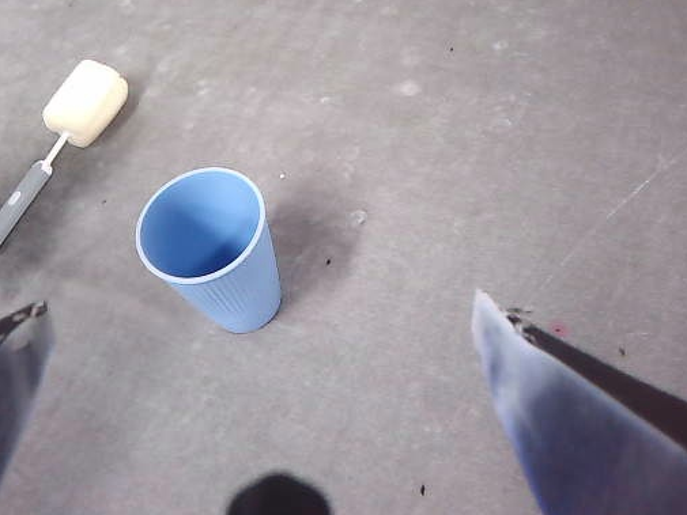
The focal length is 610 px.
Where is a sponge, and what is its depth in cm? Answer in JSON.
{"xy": [90, 97], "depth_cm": 56.2}
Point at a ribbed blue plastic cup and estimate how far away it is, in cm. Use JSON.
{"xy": [202, 237], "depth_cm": 43.0}
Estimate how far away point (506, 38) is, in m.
0.540
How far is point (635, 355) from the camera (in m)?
0.370
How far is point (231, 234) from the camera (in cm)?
43.4
